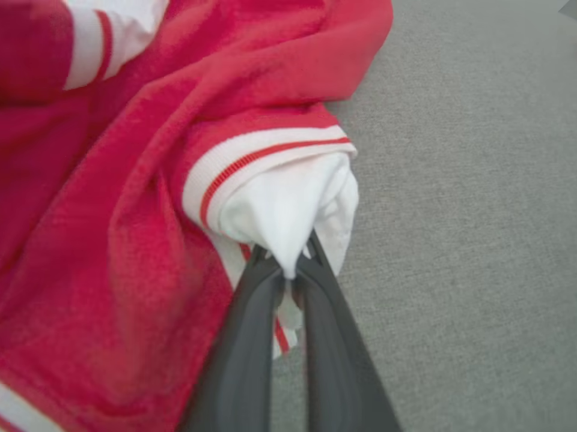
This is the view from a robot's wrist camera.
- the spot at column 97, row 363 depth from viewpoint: 10.2 centimeters
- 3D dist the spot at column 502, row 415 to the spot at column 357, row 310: 9.3 centimeters
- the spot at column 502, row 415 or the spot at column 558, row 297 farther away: the spot at column 558, row 297
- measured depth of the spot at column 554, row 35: 35.6 centimeters
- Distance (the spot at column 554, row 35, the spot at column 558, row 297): 37.3 centimeters
